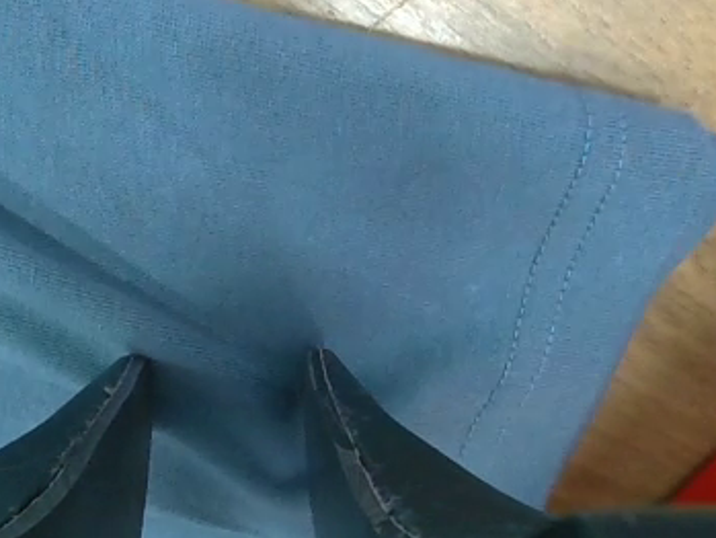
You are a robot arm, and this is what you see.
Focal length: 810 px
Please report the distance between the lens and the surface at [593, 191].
around 14.8 cm
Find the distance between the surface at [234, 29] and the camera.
around 12.5 cm
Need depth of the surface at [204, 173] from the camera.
around 13.5 cm
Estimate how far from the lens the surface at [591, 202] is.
around 14.9 cm
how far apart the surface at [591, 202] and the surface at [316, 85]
around 5.4 cm
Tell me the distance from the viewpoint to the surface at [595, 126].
around 14.2 cm
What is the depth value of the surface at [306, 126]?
around 13.4 cm
